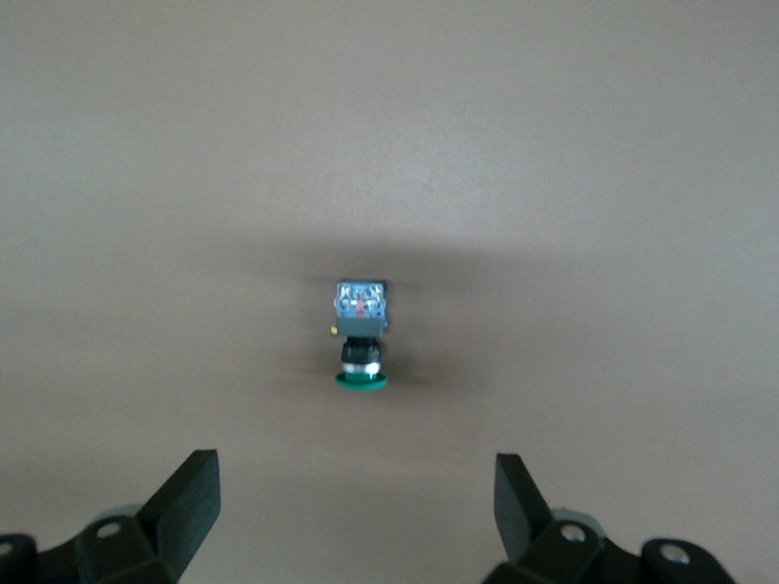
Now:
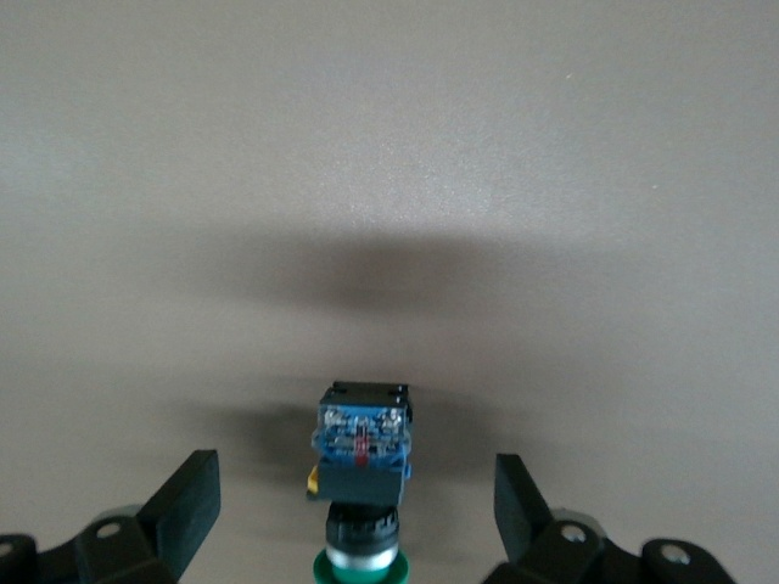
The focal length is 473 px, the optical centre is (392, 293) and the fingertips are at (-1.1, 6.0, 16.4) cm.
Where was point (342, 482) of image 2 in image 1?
[350, 325]
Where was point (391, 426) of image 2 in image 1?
[375, 294]
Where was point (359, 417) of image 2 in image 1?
[358, 289]
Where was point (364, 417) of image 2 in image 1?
[361, 289]
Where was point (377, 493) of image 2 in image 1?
[369, 330]
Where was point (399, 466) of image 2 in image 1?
[379, 315]
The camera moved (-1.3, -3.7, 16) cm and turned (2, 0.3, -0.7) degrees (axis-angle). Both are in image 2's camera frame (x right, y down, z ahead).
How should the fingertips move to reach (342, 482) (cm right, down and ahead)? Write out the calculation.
Same point in image 1: (350, 325)
Lens distortion: small
Without the rotation = (350, 325) rotated by (-2, -0.3, 0.7) degrees = (347, 341)
Shift in y = 341 - 482 = -141 px
Pixels from centre = 341 - 293 = 48 px
Depth = (focal length * move down - pixels from centre * move ahead) / shift = (473 * (-3.7) - 48 * 16) / (-141) = (-1750.1 - 768) / (-141) = -2518.1 / (-141) = 17.9 cm
Right of the camera = (x - centre x) * depth / focal length = (342 - 392) * 17.9 / 473 = -1.9 cm
Down from the camera = (y - centre y) * depth / focal length = (482 - 293) * 17.9 / 473 = 7.2 cm
From the fingertips = (right, down, depth) - fingertips = (-1.9, 7.2, 17.9) - (-1.1, 6.0, 16.4) = (-0.8, 1.2, 1.5) cm
Between the fingers? maybe
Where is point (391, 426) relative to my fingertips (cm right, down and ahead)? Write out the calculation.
Same point in image 1: (375, 294)
Lens distortion: small
Without the rotation = (375, 294) rotated by (-2, -0.3, 0.7) degrees = (372, 310)
Shift in y = 310 - 426 = -116 px
Pixels from centre = 310 - 293 = 17 px
Depth = (focal length * move down - pixels from centre * move ahead) / shift = (473 * (-3.7) - 17 * 16) / (-116) = (-1750.1 - 272) / (-116) = -2022.1 / (-116) = 17.4 cm
Right of the camera = (x - centre x) * depth / focal length = (391 - 392) * 17.4 / 473 = 0.0 cm
Down from the camera = (y - centre y) * depth / focal length = (426 - 293) * 17.4 / 473 = 4.9 cm
From the fingertips = (right, down, depth) - fingertips = (0.0, 4.9, 17.4) - (-1.1, 6.0, 16.4) = (1.1, -1.1, 1.0) cm
Between the fingers? maybe
